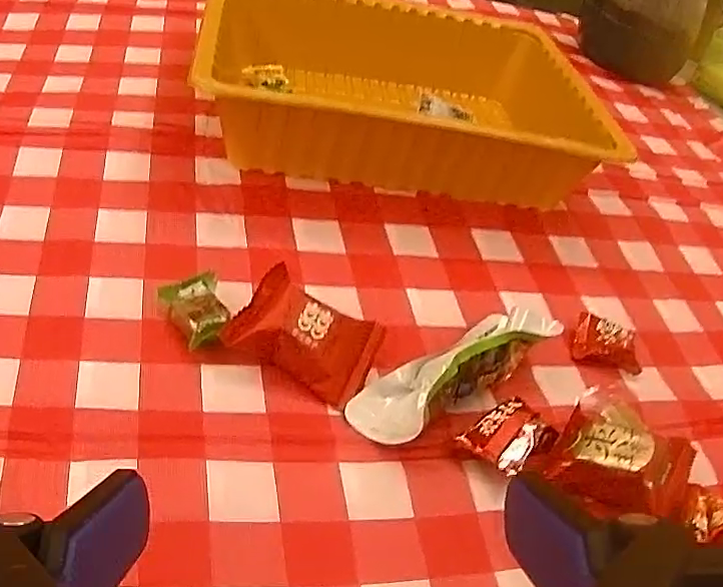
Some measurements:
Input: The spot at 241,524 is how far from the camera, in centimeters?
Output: 27.5 cm.
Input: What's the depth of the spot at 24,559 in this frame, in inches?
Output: 3.3 in.
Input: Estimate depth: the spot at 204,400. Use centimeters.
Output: 31.8 cm.
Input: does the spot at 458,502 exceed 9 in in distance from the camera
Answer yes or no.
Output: Yes.
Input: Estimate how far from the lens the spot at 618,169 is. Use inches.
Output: 21.9 in.
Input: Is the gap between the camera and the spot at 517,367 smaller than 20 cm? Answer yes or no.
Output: No.
